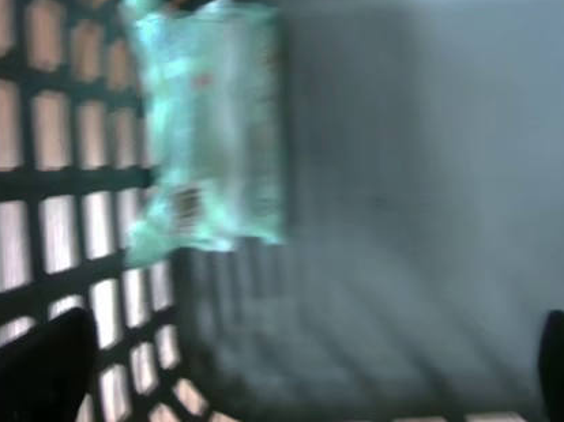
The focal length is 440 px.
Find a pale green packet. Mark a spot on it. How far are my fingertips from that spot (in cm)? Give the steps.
Where the fingertips would meet: at (307, 335), depth: about 9.5 cm
Pale green packet: at (206, 52), depth: about 19.7 cm
Forward = object depth - fingertip depth = 19.7 - 9.5 = 10.2 cm
Right of the fingertips: about -4.6 cm
Down from the fingertips: about -9.0 cm
Straight-line distance = sqrt(forward^2 + right^2 + down^2) = sqrt(10.2^2 + (-4.6)^2 + (-9.0)^2) = 14.4 cm
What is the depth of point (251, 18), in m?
0.22
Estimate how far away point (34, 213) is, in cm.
14.1
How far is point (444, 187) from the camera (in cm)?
23.6
